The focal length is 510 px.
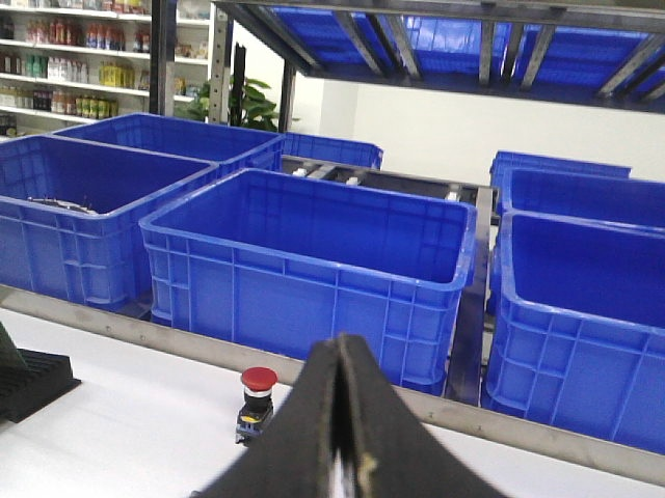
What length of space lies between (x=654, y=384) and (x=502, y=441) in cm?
17.4

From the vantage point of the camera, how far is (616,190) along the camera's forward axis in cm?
104.9

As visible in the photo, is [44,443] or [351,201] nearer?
[44,443]

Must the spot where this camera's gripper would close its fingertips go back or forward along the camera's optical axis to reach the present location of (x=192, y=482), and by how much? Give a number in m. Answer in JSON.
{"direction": "forward", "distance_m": 0.373}

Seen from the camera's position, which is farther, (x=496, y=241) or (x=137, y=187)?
(x=137, y=187)

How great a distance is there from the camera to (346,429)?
0.302ft

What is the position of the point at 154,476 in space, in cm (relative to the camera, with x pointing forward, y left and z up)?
(49.1, 16.7, -22.8)

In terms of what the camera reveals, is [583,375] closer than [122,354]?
Yes

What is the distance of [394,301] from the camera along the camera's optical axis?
59.7cm

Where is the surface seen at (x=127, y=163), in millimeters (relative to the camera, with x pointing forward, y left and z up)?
(1010, 397, 145)

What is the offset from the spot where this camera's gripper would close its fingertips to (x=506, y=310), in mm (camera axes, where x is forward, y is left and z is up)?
(459, -195, -51)

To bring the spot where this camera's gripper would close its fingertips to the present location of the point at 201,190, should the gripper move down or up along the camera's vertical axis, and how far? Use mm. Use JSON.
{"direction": "up", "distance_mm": 106}

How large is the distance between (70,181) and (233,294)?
60.8 centimetres

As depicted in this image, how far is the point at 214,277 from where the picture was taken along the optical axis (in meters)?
0.67

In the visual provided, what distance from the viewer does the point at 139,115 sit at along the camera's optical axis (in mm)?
1357

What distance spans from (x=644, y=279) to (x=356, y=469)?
872 millimetres

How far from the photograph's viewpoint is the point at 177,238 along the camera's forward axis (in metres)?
0.66

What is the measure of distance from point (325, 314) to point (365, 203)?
30.5 centimetres

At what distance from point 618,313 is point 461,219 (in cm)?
28.7

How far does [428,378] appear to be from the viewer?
625 millimetres

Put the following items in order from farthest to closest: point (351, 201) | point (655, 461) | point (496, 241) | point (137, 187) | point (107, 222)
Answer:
point (137, 187) → point (351, 201) → point (496, 241) → point (107, 222) → point (655, 461)

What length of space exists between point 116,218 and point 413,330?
1.402ft

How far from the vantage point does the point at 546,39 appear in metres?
1.60

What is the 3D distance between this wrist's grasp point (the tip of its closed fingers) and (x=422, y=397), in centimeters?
54.3

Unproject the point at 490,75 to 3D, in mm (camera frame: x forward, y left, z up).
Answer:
(2173, -682, 684)

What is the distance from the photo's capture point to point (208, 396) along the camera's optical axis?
62.6 cm

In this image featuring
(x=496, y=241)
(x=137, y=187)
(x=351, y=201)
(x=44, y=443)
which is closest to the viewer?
(x=44, y=443)
